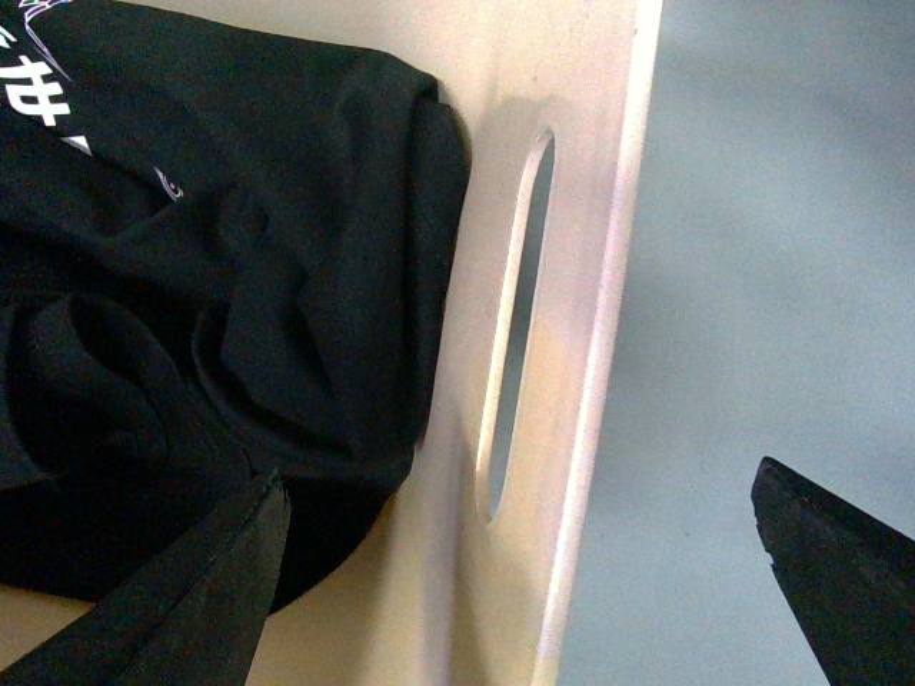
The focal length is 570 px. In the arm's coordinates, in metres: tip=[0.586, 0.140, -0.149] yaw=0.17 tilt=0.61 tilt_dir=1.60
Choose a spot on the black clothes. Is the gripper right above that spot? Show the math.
Black clothes: at (216, 285)
Going straight down, the gripper lands at: (502, 477)
Offset right in the picture ≈ -0.096 m
Offset up in the picture ≈ 0.059 m
Picture right, in the arm's axes = (cos(yaw), sin(yaw)) = (cos(0.17), sin(0.17)) = (0.986, 0.169)
Picture up, in the arm's axes = (-sin(yaw), cos(yaw)) = (-0.169, 0.986)
Move = offset right × picture right + offset up × picture up = -0.096 × (0.986, 0.169) + 0.059 × (-0.169, 0.986) = (-0.105, 0.042) m
New position = tip + move = (0.586, 0.140) + (-0.105, 0.042) = (0.481, 0.182) m
Distance to move = √((-0.105)² + 0.042²) = 0.113 m
Lined up (within 0.02 m)? 0.113 ≥ 0.02, so no
